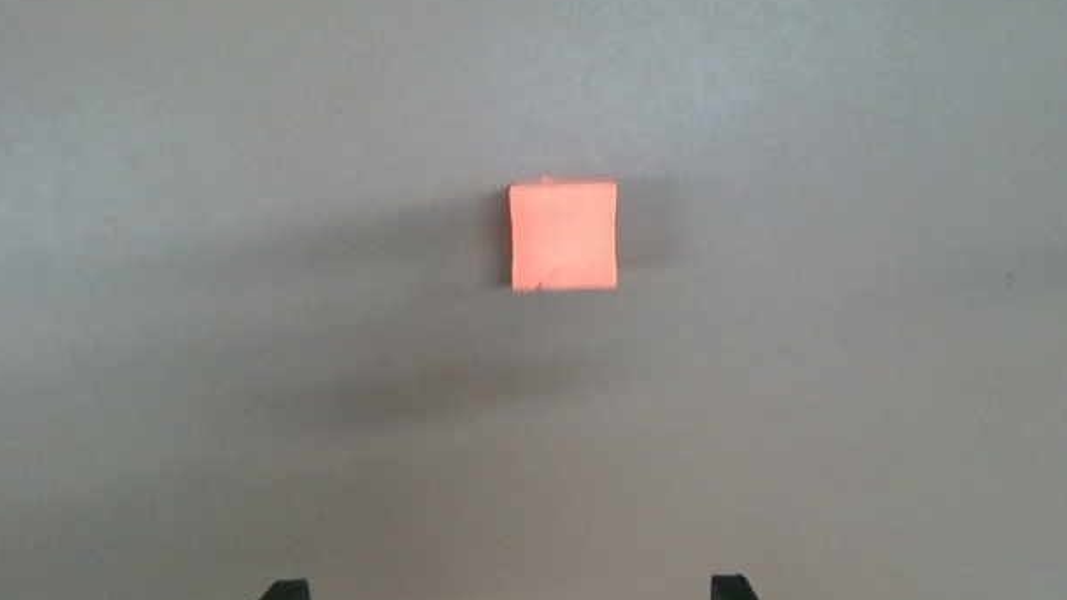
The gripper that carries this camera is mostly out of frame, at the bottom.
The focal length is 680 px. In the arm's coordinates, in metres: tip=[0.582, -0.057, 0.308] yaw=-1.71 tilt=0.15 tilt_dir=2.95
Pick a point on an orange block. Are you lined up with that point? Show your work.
Orange block: pixel (562, 220)
Where the gripper would land: (540, 311)
Offset right in the image ≈ 0.015 m
Offset up in the image ≈ 0.064 m
Image right, in the arm's axes = (cos(yaw), sin(yaw)) = (cos(-1.71), sin(-1.71)) = (-0.139, -0.990)
Image up, in the arm's axes = (-sin(yaw), cos(yaw)) = (0.990, -0.139)
Move = offset right × image right + offset up × image up = 0.015 × (-0.139, -0.990) + 0.064 × (0.990, -0.139) = (0.061, -0.024) m
New position = tip + move = (0.582, -0.057) + (0.061, -0.024) = (0.643, -0.081) m
Length of the move = √(0.061² + (-0.024)²) = 0.066 m
Lined up (within 0.02 m)? 0.066 ≥ 0.02, so no
